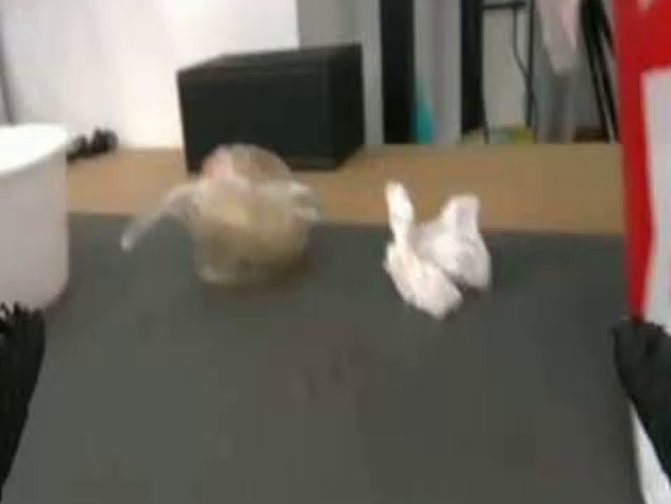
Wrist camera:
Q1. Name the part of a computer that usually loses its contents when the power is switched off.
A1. RAM

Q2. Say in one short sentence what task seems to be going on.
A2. A robot or hand-held gripper seems to be clearing rubbish off a table.

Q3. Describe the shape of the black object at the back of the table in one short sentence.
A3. It is a rectangular box shape with flat sides.

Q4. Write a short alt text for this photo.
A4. Blurry tabletop with crumpled litter

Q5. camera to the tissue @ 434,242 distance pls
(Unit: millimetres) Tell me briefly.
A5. Looks like 487 mm.

